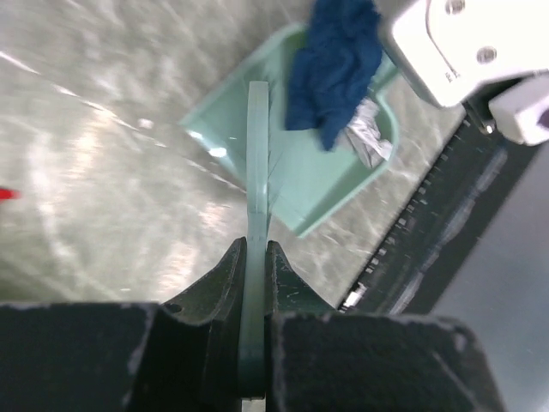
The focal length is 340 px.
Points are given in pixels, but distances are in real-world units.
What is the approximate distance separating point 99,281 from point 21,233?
0.223 feet

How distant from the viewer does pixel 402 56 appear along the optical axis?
12.2 cm

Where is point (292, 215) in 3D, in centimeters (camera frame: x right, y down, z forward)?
(1.7, 0.6, 30.7)

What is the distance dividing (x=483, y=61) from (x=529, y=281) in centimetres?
46.5

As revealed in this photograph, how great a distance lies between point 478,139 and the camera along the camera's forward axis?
0.356 meters

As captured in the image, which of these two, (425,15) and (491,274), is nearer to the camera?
(425,15)

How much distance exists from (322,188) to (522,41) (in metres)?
0.206

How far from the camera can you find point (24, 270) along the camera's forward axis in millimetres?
260

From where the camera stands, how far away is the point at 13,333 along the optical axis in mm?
34

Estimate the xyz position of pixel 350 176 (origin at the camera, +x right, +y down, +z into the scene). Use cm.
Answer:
(7.1, -2.9, 30.8)

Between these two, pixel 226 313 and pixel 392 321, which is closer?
pixel 392 321

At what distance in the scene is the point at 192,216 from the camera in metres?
0.288

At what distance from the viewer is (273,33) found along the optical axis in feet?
0.868

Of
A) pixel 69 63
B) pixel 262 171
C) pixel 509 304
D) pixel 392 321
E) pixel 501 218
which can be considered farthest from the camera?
pixel 509 304

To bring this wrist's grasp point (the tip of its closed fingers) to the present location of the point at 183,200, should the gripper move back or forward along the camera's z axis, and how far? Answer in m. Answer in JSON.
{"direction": "forward", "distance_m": 0.133}

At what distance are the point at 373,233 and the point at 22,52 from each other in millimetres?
329

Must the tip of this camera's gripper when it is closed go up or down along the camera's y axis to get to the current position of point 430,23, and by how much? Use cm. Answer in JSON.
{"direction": "up", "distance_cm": 7.9}

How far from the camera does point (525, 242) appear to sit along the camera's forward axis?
427 mm

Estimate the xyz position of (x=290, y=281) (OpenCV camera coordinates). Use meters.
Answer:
(0.005, 0.021, 0.094)

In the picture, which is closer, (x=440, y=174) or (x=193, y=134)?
(x=193, y=134)

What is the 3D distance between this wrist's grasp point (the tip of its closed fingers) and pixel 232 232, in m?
0.158

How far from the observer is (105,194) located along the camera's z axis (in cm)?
26.2

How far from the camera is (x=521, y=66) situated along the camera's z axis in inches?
4.42

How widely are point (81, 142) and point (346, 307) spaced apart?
0.300 meters

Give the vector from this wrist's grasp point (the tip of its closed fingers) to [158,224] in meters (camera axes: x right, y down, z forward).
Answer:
(-0.091, -0.004, 0.132)

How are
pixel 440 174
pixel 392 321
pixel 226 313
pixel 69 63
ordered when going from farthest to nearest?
pixel 440 174 > pixel 69 63 > pixel 226 313 > pixel 392 321

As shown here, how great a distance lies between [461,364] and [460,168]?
38.0cm
